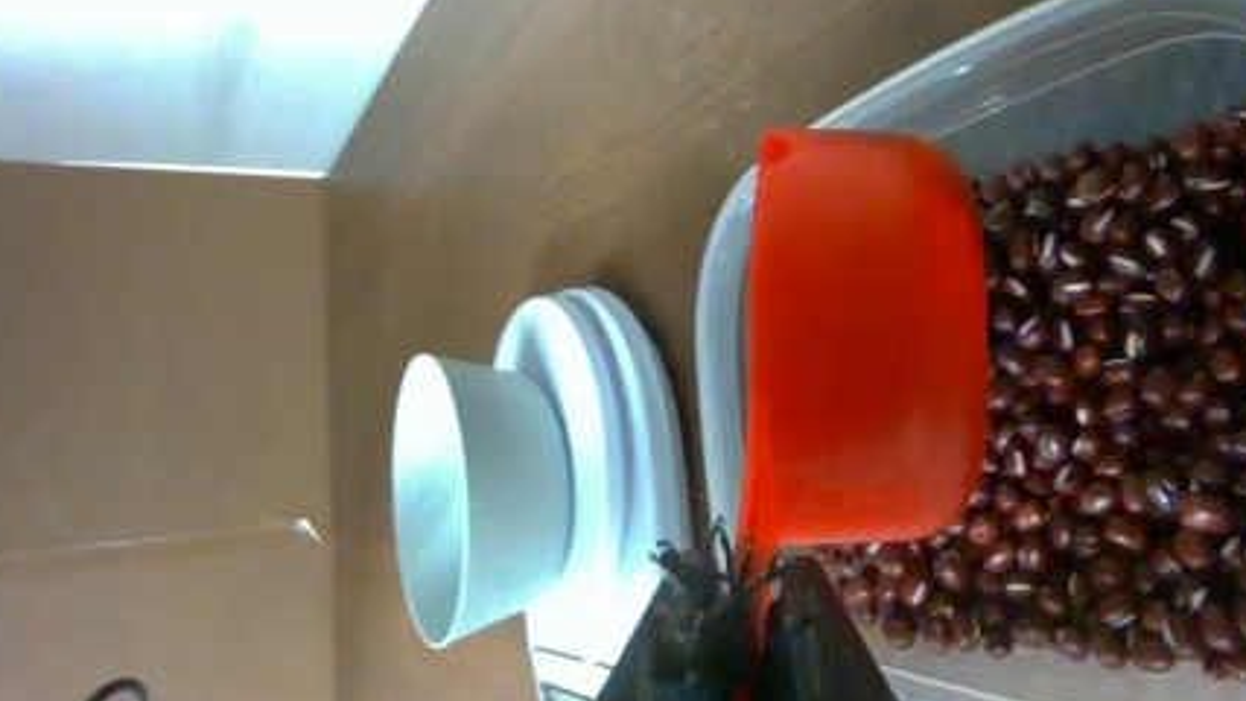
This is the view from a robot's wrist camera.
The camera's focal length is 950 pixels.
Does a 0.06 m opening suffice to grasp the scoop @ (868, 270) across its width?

Yes

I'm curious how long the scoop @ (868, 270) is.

0.049 m

